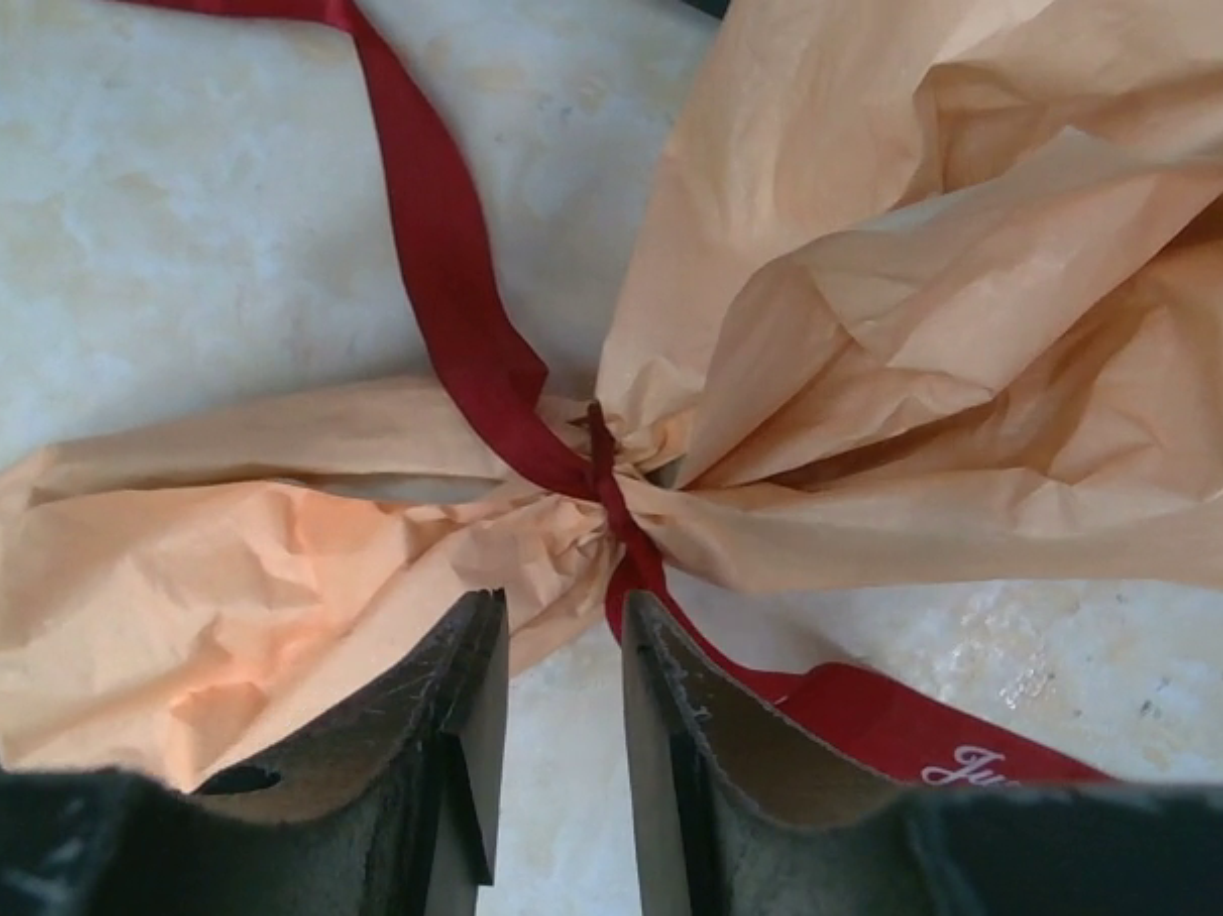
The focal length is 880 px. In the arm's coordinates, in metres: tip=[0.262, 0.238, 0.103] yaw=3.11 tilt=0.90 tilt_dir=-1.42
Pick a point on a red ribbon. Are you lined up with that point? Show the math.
Red ribbon: pixel (893, 727)
Spot straight below the gripper: (606, 585)
Gap right in the picture ~ 0.065 m
Gap up in the picture ~ -0.038 m
Picture right, in the arm's axes = (cos(yaw), sin(yaw)) = (cos(3.11), sin(3.11)) = (-1.000, 0.032)
Picture up, in the arm's axes = (-sin(yaw), cos(yaw)) = (-0.032, -1.000)
Move = gap right * picture right + gap up * picture up = 0.065 * (-1.000, 0.032) + (-0.038) * (-0.032, -1.000) = (-0.064, 0.040) m
New position = tip + move = (0.262, 0.238) + (-0.064, 0.040) = (0.198, 0.278) m
Distance to move = sqrt((-0.064)**2 + 0.040**2) = 0.075 m
Lined up (within 0.02 m)? 0.075 >= 0.02, so no
